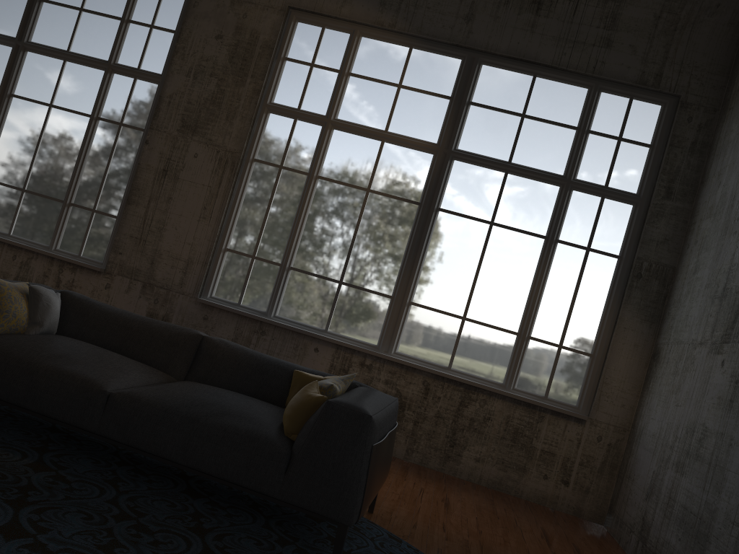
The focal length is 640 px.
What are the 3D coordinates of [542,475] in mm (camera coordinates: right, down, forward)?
(1719, 1772, 6362)

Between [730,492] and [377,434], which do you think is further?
[730,492]

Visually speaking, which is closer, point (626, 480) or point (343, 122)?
point (626, 480)

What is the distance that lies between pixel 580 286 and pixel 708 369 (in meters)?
1.84

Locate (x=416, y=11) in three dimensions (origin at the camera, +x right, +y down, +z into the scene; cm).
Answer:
(51, -308, 688)

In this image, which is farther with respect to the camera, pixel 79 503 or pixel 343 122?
pixel 343 122

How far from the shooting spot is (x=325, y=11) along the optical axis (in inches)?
276

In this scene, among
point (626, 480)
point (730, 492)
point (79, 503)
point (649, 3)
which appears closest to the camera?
point (79, 503)

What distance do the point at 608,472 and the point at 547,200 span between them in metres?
2.79

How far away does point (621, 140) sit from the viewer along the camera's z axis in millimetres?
6564

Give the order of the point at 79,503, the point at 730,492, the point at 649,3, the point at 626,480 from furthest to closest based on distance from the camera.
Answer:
the point at 649,3 → the point at 626,480 → the point at 730,492 → the point at 79,503

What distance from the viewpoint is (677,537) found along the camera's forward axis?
178 inches

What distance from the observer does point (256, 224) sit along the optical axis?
276 inches

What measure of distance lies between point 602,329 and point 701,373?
1.54m

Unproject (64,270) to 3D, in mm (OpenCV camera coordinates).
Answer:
(-3427, -301, 7188)

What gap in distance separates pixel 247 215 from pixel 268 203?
0.90ft

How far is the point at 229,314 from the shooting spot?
22.6 ft

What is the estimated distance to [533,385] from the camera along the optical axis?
21.3ft

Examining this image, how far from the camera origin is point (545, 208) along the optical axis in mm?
6621

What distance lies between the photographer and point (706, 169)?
6287 millimetres

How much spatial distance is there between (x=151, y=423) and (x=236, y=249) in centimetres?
382

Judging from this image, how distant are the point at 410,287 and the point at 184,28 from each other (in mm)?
3901

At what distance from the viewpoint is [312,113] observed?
276 inches
